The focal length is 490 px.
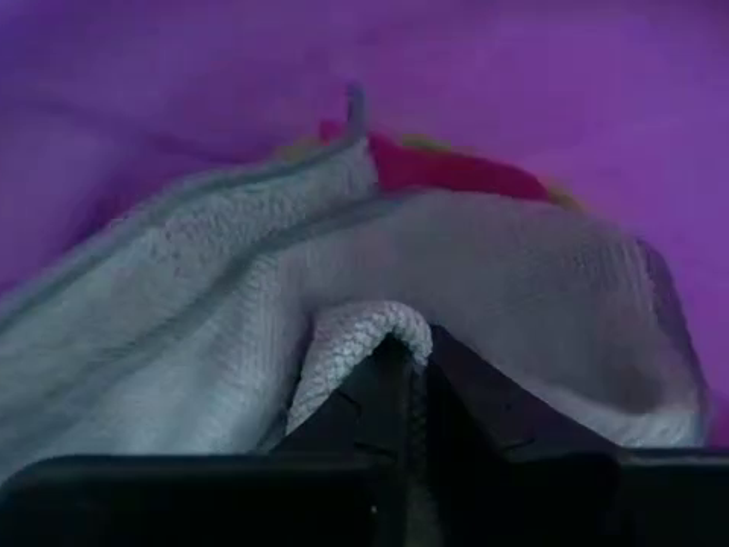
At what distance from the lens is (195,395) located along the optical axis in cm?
12.1

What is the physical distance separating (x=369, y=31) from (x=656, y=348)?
13.5 centimetres

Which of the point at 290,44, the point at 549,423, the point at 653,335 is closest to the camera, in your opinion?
the point at 549,423

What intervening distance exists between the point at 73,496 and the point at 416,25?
17.5cm

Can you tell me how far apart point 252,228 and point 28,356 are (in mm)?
67

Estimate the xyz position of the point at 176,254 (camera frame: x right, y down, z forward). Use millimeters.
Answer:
(-50, -5, 132)

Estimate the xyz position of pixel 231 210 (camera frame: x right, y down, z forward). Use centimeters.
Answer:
(-3.6, -1.7, 13.4)

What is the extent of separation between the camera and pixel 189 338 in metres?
0.127

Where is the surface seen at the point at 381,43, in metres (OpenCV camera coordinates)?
(0.006, -0.080, 0.172)

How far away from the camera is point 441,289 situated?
0.126 m

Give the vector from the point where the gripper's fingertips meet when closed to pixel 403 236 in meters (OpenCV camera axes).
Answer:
(-0.003, -0.028, 0.022)

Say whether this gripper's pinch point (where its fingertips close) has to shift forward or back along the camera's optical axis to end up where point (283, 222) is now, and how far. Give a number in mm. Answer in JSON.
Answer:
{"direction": "forward", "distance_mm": 28}

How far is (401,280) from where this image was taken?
127 mm

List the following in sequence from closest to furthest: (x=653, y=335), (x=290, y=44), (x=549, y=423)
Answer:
(x=549, y=423)
(x=653, y=335)
(x=290, y=44)

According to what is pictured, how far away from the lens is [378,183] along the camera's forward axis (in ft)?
0.484

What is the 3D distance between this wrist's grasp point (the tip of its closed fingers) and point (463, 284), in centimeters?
2.6

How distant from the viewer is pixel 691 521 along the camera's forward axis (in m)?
0.034

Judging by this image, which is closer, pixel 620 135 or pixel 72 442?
pixel 72 442

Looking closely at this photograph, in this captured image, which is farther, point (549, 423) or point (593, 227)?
point (593, 227)

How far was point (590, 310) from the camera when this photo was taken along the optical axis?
0.120 m

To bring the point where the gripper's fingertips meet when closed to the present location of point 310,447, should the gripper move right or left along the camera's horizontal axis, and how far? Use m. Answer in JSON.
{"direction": "left", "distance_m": 0.019}

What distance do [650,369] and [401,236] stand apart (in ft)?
0.222

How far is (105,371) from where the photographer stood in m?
0.130

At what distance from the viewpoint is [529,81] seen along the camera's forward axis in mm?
175

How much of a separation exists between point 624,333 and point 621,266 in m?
0.017

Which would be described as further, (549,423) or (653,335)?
(653,335)
